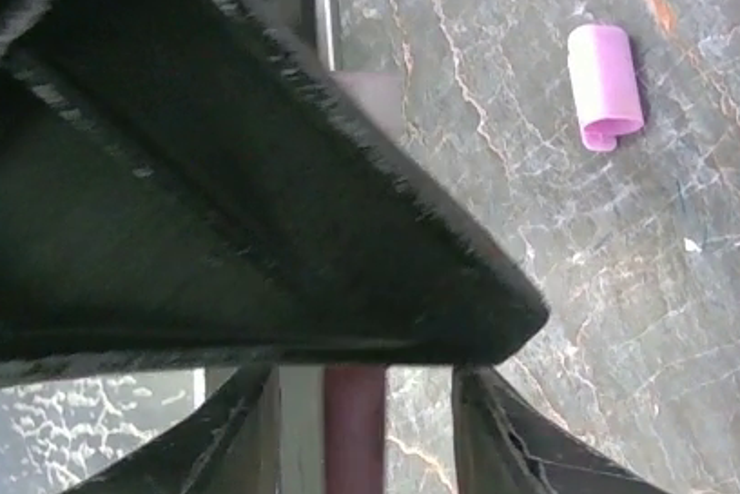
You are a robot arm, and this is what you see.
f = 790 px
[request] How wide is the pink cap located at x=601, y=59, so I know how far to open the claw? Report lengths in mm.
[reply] The real width of the pink cap located at x=601, y=59 is roughly 23 mm.
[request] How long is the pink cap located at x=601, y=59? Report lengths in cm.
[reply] A ruler laid along the pink cap located at x=601, y=59 would read about 4.5 cm.
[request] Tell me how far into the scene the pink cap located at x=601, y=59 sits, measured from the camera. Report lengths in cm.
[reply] The pink cap located at x=601, y=59 appears at a camera distance of 28.5 cm.
